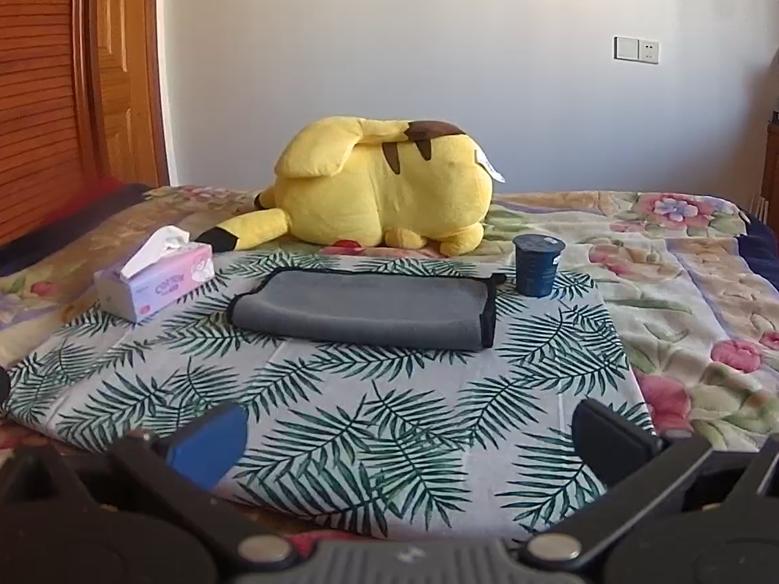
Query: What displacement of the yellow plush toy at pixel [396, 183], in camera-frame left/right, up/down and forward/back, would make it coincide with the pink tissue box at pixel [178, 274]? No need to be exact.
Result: 11 inches to the left, 6 inches down and 8 inches back.
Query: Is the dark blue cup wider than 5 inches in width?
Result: No.
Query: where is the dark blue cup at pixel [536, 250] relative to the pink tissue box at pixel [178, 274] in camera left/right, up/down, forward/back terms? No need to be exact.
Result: 18 inches to the right, 1 inch up and 0 inches back.
